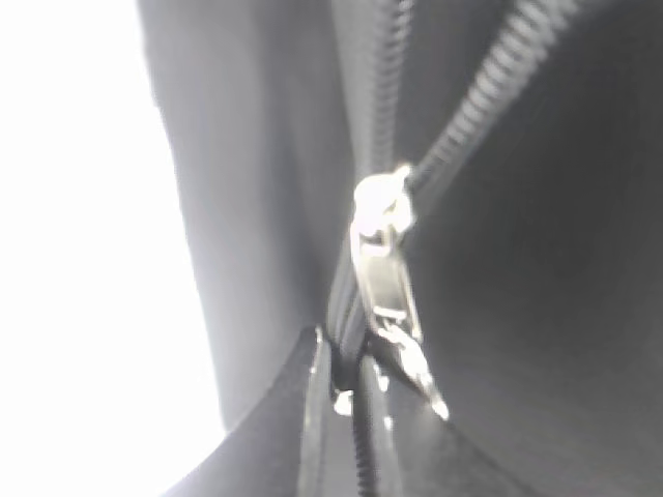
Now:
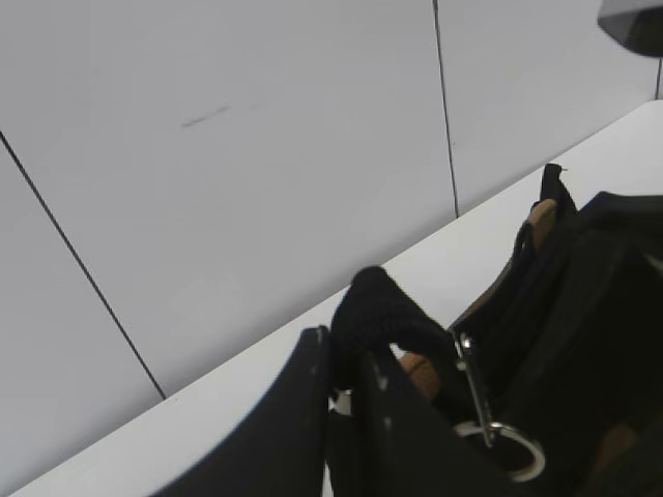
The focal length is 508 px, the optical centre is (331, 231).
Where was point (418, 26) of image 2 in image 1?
out of view
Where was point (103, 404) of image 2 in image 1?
out of view
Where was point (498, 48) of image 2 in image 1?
out of view
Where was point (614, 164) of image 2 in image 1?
out of view
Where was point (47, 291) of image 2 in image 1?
out of view
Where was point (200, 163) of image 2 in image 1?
out of view
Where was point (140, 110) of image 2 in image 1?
out of view
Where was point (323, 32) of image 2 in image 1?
out of view
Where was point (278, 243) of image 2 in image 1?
out of view
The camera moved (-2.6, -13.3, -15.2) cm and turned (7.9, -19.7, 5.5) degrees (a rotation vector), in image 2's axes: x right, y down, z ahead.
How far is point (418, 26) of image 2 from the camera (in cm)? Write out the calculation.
In image 1: out of view, so can't triangulate
Estimated depth ≈ 49.2 cm
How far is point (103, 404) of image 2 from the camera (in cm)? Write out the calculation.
In image 1: out of view, so can't triangulate
Estimated depth ≈ 46.0 cm
